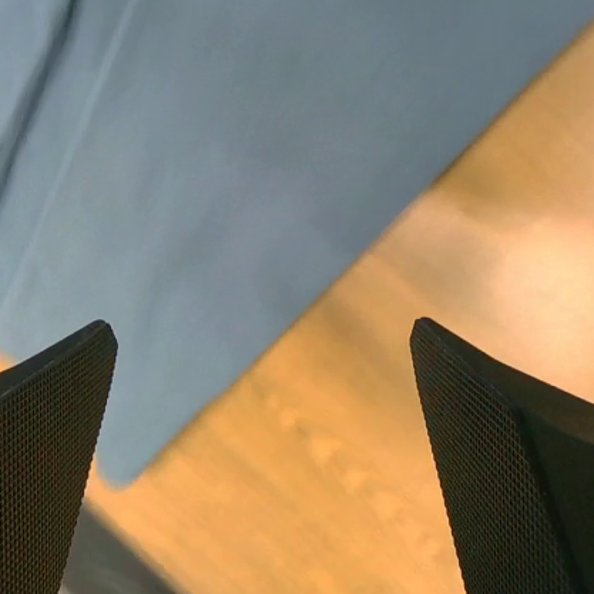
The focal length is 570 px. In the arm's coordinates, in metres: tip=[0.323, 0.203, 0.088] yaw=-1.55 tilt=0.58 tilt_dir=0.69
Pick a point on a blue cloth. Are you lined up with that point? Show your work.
Blue cloth: pixel (150, 123)
Going straight down, the gripper lands at: (338, 237)
Gap right in the image: about -0.077 m
Gap up in the image: about 0.038 m
Image right, in the arm's axes = (cos(yaw), sin(yaw)) = (cos(-1.55), sin(-1.55)) = (0.021, -1.000)
Image up, in the arm's axes = (-sin(yaw), cos(yaw)) = (1.000, 0.021)
Move = gap right * image right + gap up * image up = -0.077 * (0.021, -1.000) + 0.038 * (1.000, 0.021) = (0.036, 0.078) m
Goal = tip + move = (0.323, 0.203) + (0.036, 0.078) = (0.359, 0.281) m
Length of the move = sqrt(0.036^2 + 0.078^2) = 0.086 m
Lined up (within 0.02 m)? 0.086 >= 0.02, so no
